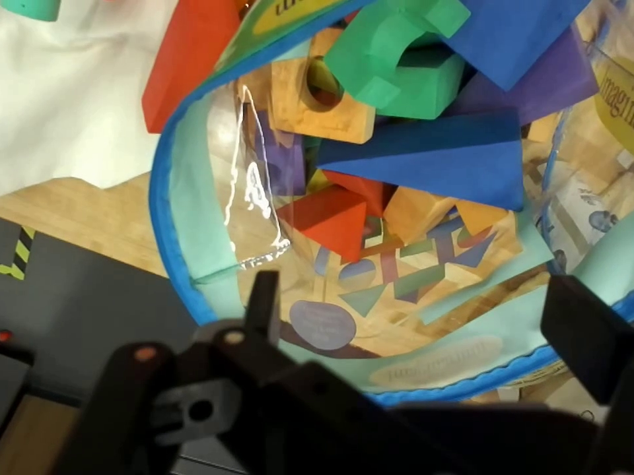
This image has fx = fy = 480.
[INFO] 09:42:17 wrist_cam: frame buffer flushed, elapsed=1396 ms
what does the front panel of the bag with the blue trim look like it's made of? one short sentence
It looks like clear plastic.

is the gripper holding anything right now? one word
No

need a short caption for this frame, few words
Gripper over a bag of colourful blocks

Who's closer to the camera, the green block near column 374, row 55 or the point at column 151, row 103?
The green block near column 374, row 55

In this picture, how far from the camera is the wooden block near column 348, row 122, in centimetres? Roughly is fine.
34 centimeters

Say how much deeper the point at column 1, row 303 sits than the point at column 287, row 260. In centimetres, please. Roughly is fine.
171 centimeters

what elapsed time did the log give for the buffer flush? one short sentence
The elapsed time was 1396 ms.

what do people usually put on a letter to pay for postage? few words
A postage stamp

